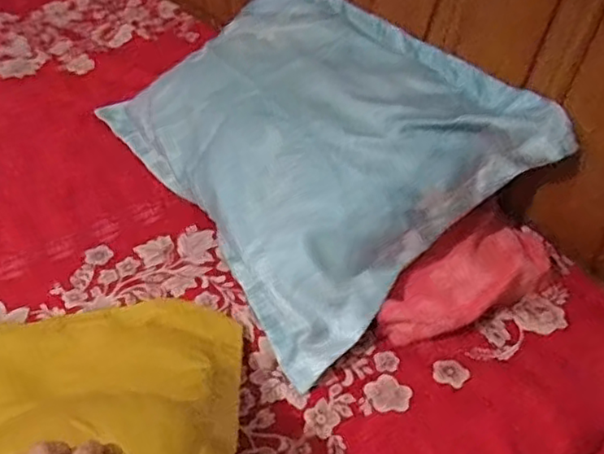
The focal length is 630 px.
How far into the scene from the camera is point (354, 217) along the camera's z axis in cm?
81.4

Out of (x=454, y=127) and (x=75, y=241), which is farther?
(x=75, y=241)

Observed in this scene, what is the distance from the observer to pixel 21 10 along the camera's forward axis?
5.105 ft

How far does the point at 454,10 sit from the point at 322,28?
218mm

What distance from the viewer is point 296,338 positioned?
788mm

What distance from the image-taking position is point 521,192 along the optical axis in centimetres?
92.9

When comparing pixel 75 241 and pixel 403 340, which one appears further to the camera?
pixel 75 241

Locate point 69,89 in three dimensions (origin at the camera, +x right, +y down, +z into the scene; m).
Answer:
(-0.483, -0.286, 1.273)

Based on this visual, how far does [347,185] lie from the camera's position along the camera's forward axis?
0.828 meters

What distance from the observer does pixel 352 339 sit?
790 millimetres

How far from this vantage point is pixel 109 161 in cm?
109.8

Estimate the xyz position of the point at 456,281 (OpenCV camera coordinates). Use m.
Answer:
(0.210, 0.074, 0.865)

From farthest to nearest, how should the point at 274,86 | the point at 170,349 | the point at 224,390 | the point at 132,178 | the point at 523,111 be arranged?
the point at 132,178
the point at 274,86
the point at 523,111
the point at 170,349
the point at 224,390

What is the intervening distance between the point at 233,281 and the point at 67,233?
280mm

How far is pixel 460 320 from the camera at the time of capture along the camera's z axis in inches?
32.71

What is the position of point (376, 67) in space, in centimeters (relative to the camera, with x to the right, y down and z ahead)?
(11.4, -24.3, 95.3)

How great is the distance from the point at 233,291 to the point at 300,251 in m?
0.129

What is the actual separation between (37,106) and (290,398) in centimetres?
81.1

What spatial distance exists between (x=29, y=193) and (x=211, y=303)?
1.301 ft

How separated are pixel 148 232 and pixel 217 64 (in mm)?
308

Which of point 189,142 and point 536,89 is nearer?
point 536,89

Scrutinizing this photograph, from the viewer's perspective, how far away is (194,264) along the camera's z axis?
3.015 ft

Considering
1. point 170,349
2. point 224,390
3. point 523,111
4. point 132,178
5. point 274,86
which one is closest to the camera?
point 224,390
